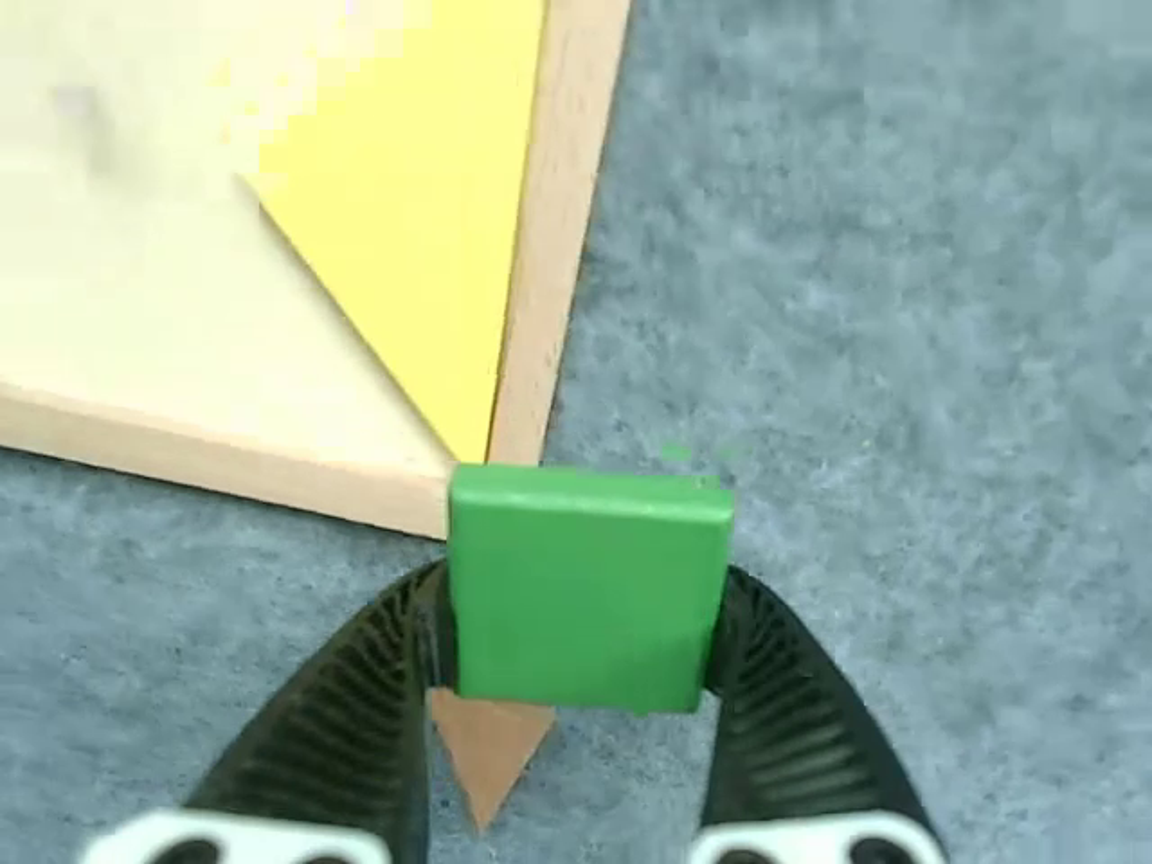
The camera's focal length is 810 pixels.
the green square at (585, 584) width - 37 mm
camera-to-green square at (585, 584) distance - 109 mm
